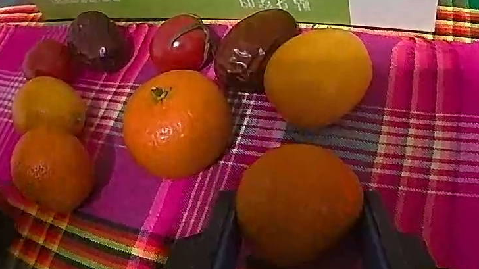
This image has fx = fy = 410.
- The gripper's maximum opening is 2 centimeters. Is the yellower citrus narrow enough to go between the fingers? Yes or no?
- no
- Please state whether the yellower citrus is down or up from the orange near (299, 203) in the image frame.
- up
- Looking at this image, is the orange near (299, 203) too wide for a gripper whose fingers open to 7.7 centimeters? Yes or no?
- no
